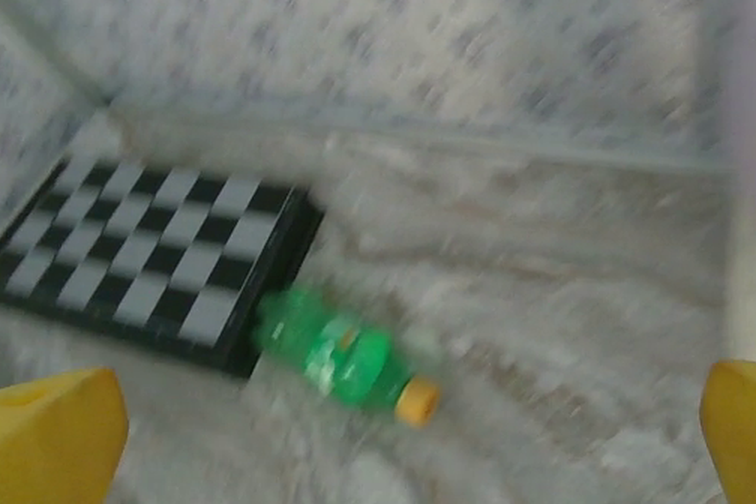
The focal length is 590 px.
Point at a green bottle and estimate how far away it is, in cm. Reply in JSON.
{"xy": [348, 357], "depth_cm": 42.0}
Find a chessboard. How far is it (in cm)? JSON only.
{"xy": [158, 260], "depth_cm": 55.4}
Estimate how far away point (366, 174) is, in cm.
60.3
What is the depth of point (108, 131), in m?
0.784
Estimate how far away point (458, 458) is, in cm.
41.4
